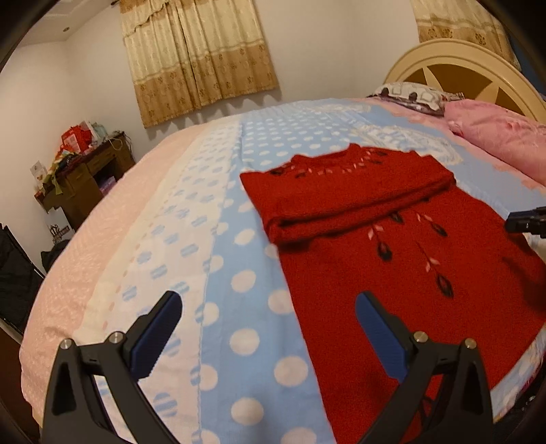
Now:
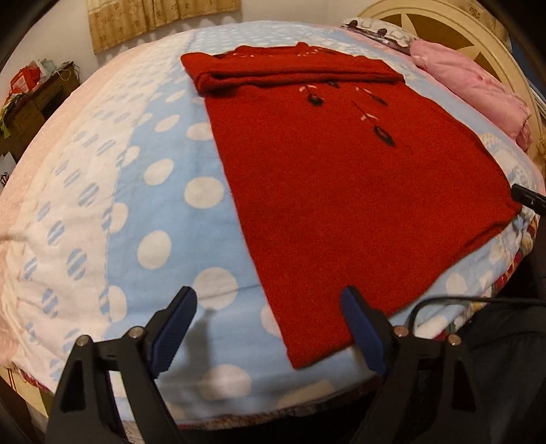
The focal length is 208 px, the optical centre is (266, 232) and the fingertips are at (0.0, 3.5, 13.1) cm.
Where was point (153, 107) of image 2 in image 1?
[222, 247]
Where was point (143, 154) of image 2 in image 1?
[224, 317]
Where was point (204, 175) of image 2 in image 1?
[291, 355]
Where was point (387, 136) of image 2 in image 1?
[447, 286]
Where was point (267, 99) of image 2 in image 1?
[340, 257]
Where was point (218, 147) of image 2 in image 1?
[301, 327]
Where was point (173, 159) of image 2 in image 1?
[258, 332]
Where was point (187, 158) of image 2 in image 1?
[272, 335]
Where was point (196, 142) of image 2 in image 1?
[278, 316]
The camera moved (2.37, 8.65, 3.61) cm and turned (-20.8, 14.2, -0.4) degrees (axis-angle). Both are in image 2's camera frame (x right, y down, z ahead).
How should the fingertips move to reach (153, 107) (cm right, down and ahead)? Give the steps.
Same point in image 1: (222, 247)
Lens distortion: too large to triangulate
Estimated depth ≈ 20.3 cm
Right of the camera ≈ -14.6 cm
Down from the camera ≈ -16.1 cm
From the fingertips = (right, down, depth) - fingertips = (-14.6, -16.1, 20.3) - (0.0, 3.5, 13.1) = (-14.6, -19.6, 7.2) cm
Is that point where the fingertips would close? no
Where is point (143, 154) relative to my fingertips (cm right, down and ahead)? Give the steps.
Same point in image 1: (224, 317)
Lens distortion: too large to triangulate
Estimated depth ≈ 16.3 cm
Right of the camera ≈ -11.8 cm
Down from the camera ≈ -7.5 cm
From the fingertips = (right, down, depth) - fingertips = (-11.8, -7.5, 16.3) - (0.0, 3.5, 13.1) = (-11.8, -11.0, 3.2) cm
Is that point where the fingertips would close? no
